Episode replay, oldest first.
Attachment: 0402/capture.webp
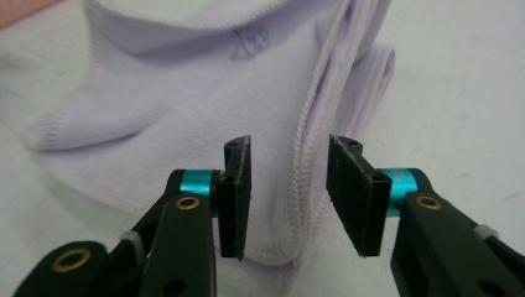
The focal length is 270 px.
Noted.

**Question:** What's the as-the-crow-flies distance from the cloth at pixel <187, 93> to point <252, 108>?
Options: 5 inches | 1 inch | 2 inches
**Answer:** 2 inches

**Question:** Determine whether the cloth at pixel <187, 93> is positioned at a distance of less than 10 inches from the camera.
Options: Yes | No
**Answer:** Yes

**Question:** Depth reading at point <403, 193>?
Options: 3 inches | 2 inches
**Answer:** 3 inches

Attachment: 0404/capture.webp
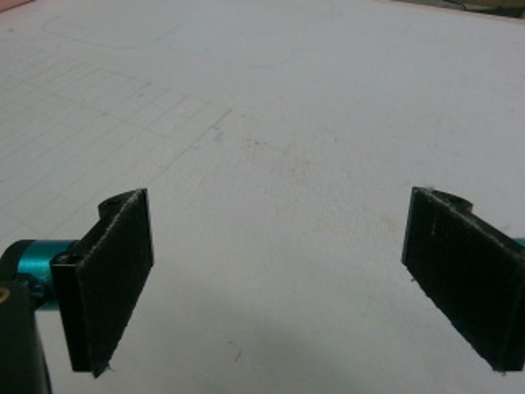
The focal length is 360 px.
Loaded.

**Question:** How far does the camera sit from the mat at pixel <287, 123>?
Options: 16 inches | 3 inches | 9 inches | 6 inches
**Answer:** 9 inches

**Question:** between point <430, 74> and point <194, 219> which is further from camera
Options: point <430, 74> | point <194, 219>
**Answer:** point <430, 74>

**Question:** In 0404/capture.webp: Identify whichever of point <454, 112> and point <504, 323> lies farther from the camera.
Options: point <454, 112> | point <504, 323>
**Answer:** point <454, 112>

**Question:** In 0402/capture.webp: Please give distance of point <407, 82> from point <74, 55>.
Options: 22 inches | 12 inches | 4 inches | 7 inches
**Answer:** 12 inches

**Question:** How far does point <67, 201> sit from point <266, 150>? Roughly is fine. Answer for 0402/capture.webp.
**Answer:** 5 inches.

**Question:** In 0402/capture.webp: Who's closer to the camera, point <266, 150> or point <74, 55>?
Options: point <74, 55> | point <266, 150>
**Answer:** point <266, 150>

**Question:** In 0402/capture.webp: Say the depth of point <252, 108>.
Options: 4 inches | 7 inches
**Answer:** 7 inches

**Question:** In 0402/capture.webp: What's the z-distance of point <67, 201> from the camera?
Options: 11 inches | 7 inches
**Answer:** 7 inches

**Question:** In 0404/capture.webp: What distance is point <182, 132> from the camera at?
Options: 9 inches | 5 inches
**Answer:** 9 inches

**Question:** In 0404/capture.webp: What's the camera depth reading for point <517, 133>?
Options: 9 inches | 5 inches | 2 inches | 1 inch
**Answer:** 9 inches

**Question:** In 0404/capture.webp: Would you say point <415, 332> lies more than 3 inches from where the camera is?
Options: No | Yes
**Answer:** Yes

